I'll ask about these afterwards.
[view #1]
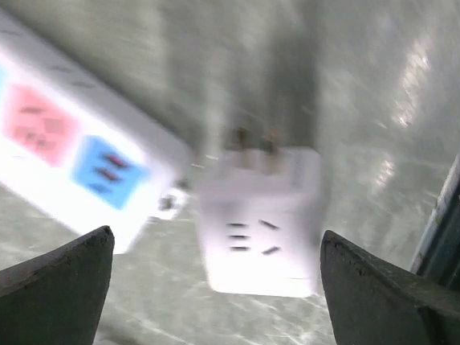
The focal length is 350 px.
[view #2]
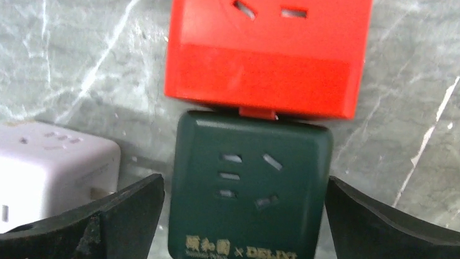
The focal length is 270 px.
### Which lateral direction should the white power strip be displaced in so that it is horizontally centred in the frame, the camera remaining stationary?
Right.

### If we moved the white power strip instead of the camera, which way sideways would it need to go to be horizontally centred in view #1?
Right.

